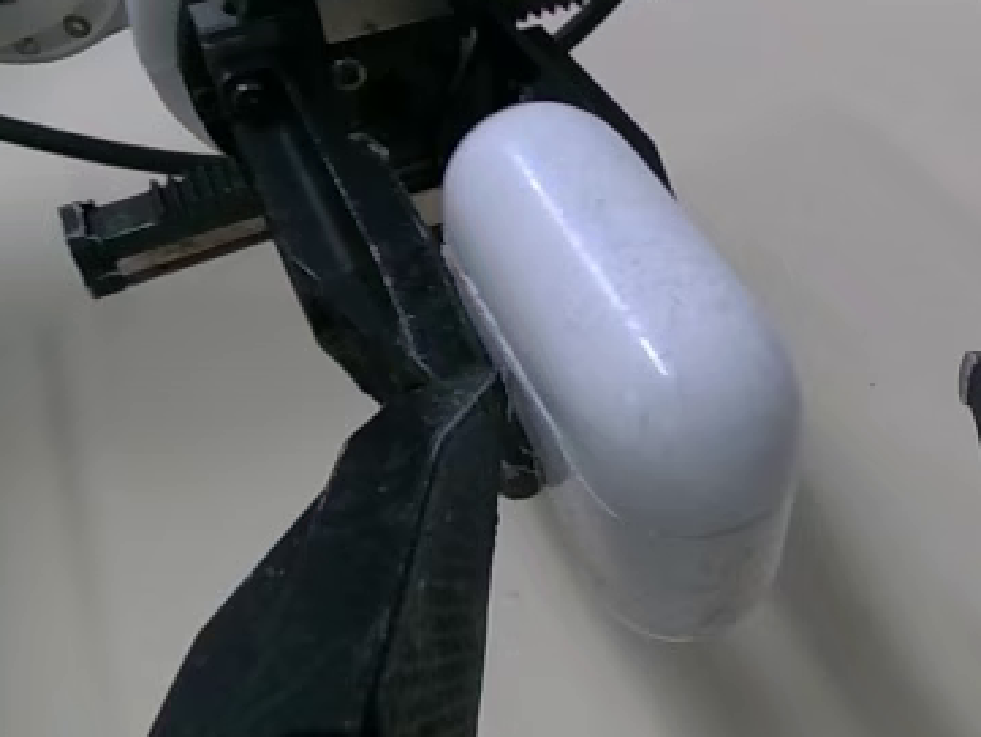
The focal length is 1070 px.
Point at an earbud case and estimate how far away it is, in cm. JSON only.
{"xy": [626, 352], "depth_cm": 8.6}
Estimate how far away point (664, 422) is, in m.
0.083
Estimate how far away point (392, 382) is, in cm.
10.9
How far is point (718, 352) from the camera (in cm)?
8.5
